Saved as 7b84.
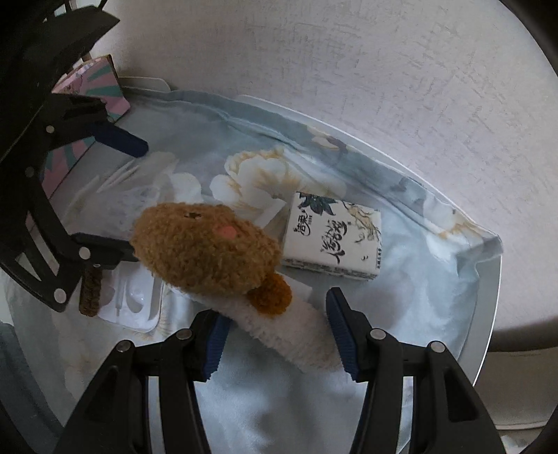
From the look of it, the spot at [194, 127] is 16.6 cm from the camera.
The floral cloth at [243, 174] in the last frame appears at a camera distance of 14.6 cm.
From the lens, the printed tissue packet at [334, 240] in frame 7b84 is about 11.9 cm away.
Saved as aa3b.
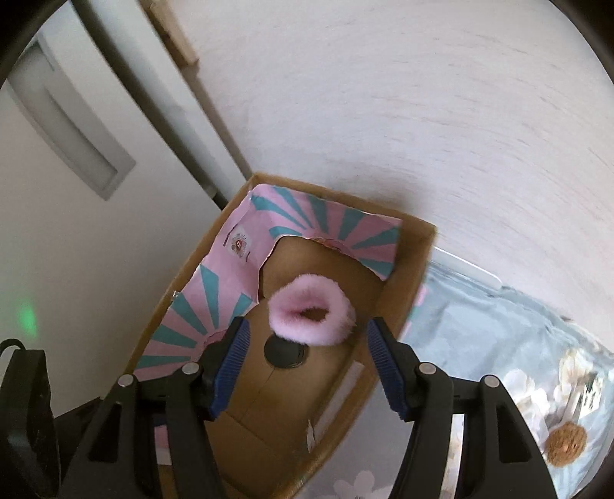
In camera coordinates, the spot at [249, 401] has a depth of 20.4 cm.
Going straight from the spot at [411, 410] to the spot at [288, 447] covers 18.6 cm.
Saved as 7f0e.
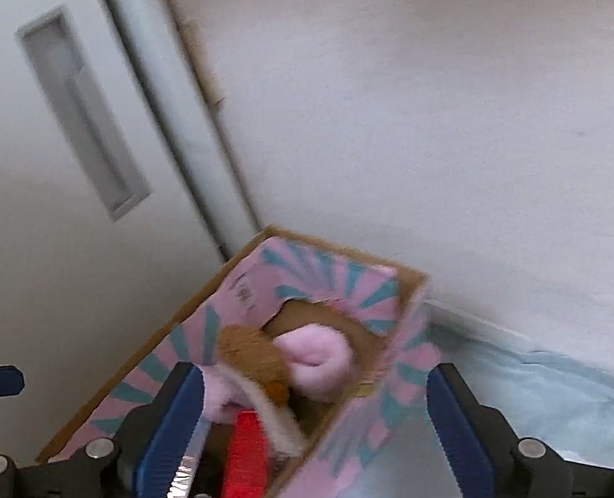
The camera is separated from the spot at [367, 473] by 25.1 cm.
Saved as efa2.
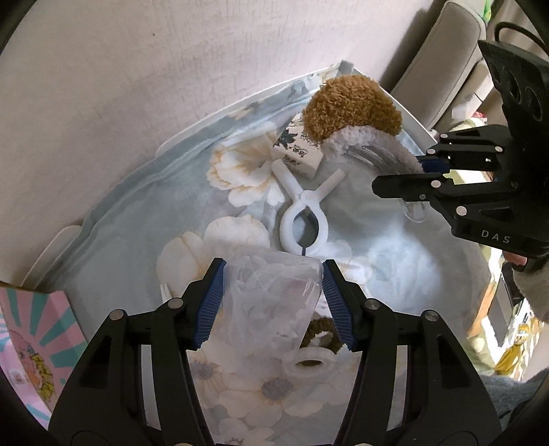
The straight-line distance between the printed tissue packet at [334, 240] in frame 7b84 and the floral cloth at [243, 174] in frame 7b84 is 7.7 cm.
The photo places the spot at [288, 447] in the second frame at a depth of 17.3 cm.
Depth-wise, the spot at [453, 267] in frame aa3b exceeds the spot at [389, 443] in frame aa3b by 5.1 cm.
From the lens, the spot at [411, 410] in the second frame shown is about 5.7 cm away.
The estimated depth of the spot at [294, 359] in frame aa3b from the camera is 21.2 cm.
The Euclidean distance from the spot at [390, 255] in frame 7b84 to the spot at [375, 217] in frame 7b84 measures 2.7 cm.
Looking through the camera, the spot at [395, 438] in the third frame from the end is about 14.7 cm away.
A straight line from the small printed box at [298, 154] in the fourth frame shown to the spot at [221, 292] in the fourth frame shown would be 13.6 cm long.
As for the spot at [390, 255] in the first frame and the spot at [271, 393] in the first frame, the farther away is the spot at [390, 255] in the first frame.
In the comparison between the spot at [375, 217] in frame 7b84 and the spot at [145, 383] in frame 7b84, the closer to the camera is the spot at [145, 383] in frame 7b84.
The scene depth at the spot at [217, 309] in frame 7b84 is 9.4 cm.
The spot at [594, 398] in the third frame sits 22.8 cm from the camera.
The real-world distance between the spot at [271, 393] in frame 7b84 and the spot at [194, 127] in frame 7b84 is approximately 20.9 cm.
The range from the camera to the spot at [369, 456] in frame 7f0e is 25.6 cm.
